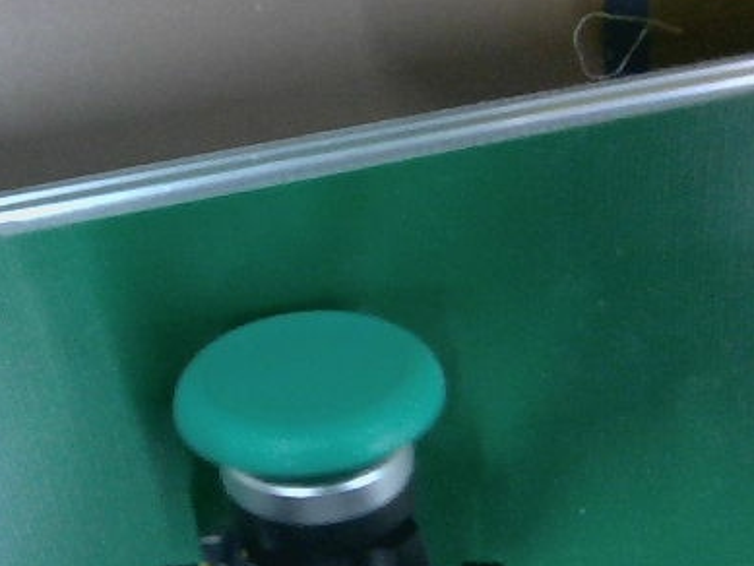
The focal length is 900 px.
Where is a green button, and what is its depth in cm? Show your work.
Location: (301, 394)
Endpoints: (175, 396), (444, 396)
Apparent size = 444 − 175 = 269 px
True size ≈ 4.0 cm
Distance from the camera = focal length × true size ÷ apparent size = 900 × 4.0 ÷ 269 = 13.4 cm
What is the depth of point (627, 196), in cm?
14.5
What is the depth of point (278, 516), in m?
0.131
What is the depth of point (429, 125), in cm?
15.0
